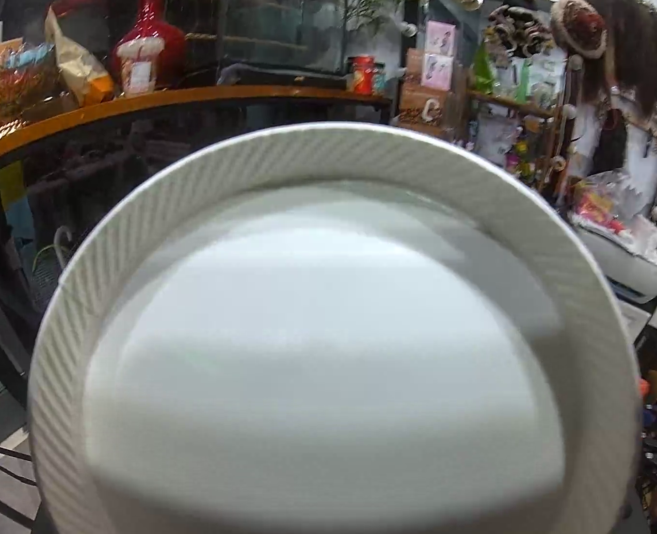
Operator: In this picture, how far from the camera is the spot at (116, 121)?
a. 23.3 inches
b. 34.3 inches
c. 15.8 inches
d. 50.6 inches
Robot: c
Operator: what depth is the spot at (219, 31) at
a. 124.2 inches
b. 69.6 inches
c. 39.0 inches
d. 21.8 inches
Robot: d
Operator: How much distance separates the camera from the spot at (277, 68)?
a. 54.3 inches
b. 28.2 inches
Robot: b
